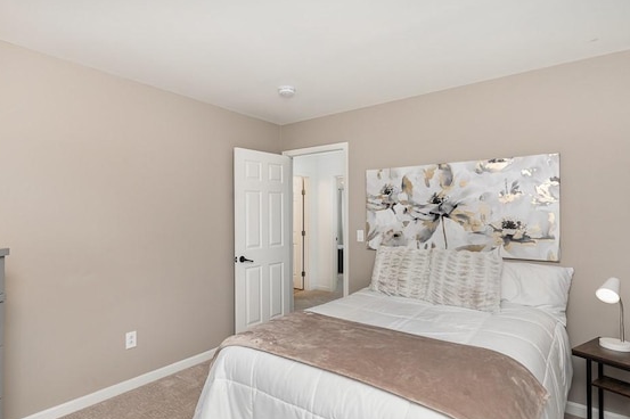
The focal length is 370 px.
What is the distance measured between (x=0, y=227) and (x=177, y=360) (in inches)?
67.7

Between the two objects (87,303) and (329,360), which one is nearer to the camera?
(329,360)

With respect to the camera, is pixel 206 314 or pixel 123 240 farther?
pixel 206 314

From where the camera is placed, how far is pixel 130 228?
2.83m

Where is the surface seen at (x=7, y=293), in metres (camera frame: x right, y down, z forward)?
(-1.89, 0.52, 2.18)

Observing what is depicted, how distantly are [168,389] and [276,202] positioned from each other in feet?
6.70

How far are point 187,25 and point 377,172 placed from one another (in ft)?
6.78

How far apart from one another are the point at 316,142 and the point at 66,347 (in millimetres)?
2846

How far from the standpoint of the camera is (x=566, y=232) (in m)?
2.62

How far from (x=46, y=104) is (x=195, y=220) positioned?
4.60 ft

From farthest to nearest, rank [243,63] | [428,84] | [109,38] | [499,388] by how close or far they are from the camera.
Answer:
[428,84]
[243,63]
[109,38]
[499,388]

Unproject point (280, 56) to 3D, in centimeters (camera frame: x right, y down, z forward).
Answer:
(-23, -102, 248)

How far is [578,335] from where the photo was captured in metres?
2.57

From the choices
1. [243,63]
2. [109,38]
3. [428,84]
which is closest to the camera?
[109,38]

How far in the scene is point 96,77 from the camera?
8.67 feet

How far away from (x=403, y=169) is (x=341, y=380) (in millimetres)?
2239

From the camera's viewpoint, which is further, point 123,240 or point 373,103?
point 373,103

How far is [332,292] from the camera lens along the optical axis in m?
6.32

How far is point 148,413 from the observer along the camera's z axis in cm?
244

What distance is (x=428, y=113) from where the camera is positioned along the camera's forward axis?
3.25m

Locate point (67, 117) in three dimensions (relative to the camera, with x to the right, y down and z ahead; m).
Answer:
(-1.70, -0.63, 2.48)

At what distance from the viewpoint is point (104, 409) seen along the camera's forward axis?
8.19ft

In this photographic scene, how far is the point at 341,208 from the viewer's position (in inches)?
298
